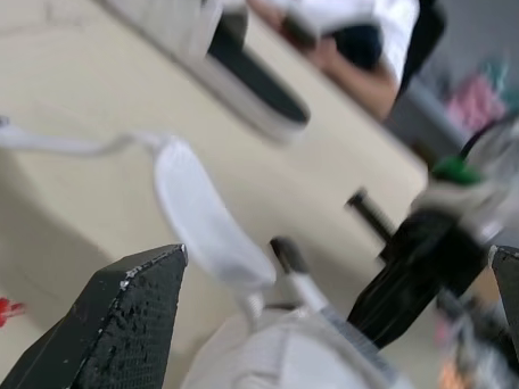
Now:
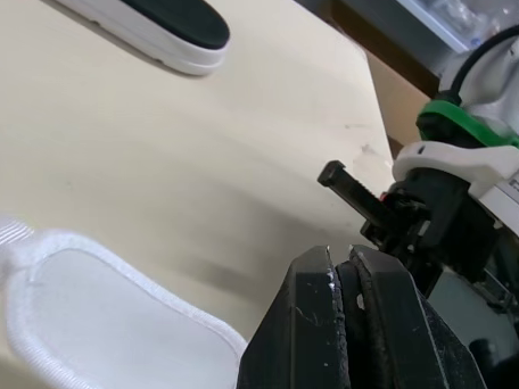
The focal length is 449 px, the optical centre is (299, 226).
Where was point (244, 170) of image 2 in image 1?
[300, 210]
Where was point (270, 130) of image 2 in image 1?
[328, 193]
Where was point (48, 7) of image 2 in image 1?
[190, 77]
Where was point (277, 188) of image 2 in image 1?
[323, 230]
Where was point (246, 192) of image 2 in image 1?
[297, 224]
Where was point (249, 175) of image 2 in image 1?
[303, 215]
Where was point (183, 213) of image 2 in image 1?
[246, 217]
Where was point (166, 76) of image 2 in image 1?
[257, 137]
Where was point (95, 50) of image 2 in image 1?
[212, 108]
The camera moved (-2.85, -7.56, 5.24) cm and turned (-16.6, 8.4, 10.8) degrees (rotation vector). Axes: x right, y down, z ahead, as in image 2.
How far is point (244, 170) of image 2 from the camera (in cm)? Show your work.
Same point in image 1: (300, 210)
Lens distortion: small
With the camera's turn undone = (300, 210) rotated by (16.6, -8.4, -10.8) degrees = (216, 81)
Disparity in y = 81 - 170 = -89 px
Pixels from centre = 81 - 226 = -145 px
Depth = (focal length × move down - pixels from centre × move ahead) / disparity = (449 × (-7.56) - (-145) × 5.24) / (-89) = (-3394.44 - (-759.8)) / (-89) = -2634.64 / (-89) = 29.6 cm
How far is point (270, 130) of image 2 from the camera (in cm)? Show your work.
Same point in image 1: (328, 193)
Lens distortion: small
With the camera's turn undone = (328, 193) rotated by (16.6, -8.4, -10.8) degrees = (242, 57)
Disparity in y = 57 - 130 = -73 px
Pixels from centre = 57 - 226 = -169 px
Depth = (focal length × move down - pixels from centre × move ahead) / disparity = (449 × (-7.56) - (-169) × 5.24) / (-73) = (-3394.44 - (-885.56)) / (-73) = -2508.88 / (-73) = 34.4 cm
